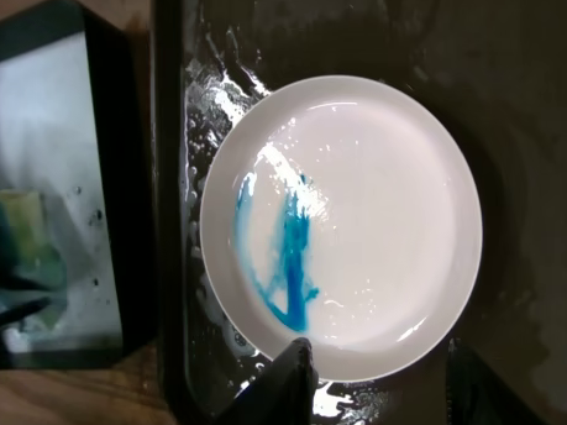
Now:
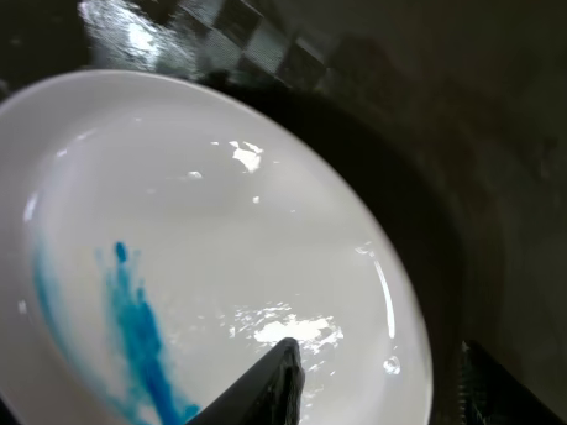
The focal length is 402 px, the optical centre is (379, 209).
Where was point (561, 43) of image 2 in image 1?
[564, 92]
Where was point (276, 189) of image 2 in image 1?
[405, 151]
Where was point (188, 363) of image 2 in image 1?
[321, 260]
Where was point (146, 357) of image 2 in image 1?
[294, 252]
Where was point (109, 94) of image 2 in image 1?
[328, 94]
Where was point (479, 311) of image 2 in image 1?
[510, 235]
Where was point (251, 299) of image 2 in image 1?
[375, 217]
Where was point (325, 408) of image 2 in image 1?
[405, 296]
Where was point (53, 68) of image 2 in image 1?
[293, 81]
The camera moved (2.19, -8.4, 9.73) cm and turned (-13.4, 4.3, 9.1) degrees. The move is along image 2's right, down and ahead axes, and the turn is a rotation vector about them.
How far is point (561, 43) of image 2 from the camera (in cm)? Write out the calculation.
Match in image 1: (564, 92)
Lens distortion: small
With the camera's turn undone = (564, 92) rotated by (13.4, -4.3, -9.1) degrees = (517, -43)
Shift in y = -43 - 43 = -86 px
Pixels from centre = -43 - 209 = -252 px
Depth = (focal length * move down - pixels from centre * move ahead) / shift = (402 * (-8.4) - (-252) * 9.73) / (-86) = (-3376.8 - (-2451.96)) / (-86) = -924.84 / (-86) = 10.8 cm
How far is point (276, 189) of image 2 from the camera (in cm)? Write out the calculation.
Match in image 1: (405, 151)
Lens distortion: small
With the camera's turn undone = (405, 151) rotated by (13.4, -4.3, -9.1) degrees = (358, 49)
Shift in y = 49 - 189 = -140 px
Pixels from centre = 49 - 209 = -160 px
Depth = (focal length * move down - pixels from centre * move ahead) / shift = (402 * (-8.4) - (-160) * 9.73) / (-140) = (-3376.8 - (-1556.8)) / (-140) = -1820 / (-140) = 13.0 cm
